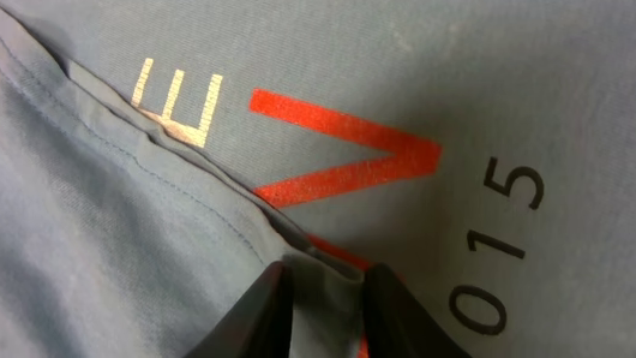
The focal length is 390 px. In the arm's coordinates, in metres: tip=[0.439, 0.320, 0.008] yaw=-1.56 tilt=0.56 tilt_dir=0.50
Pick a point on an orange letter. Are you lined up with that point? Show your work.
Orange letter: at (360, 175)
Spot straight below the gripper: (333, 275)
Error right in the image ≈ 0.006 m
Error up in the image ≈ 0.026 m
Image right, in the arm's axes = (cos(yaw), sin(yaw)) = (cos(-1.56), sin(-1.56)) = (0.011, -1.000)
Image up, in the arm's axes = (-sin(yaw), cos(yaw)) = (1.000, 0.011)
Move = error right × image right + error up × image up = 0.006 × (0.011, -1.000) + 0.026 × (1.000, 0.011) = (0.026, -0.006) m
New position = tip + move = (0.439, 0.320) + (0.026, -0.006) = (0.465, 0.314) m
Length of the move = √(0.026² + (-0.006)²) = 0.027 m
Lined up (within 0.02 m)? 0.027 ≥ 0.02, so no
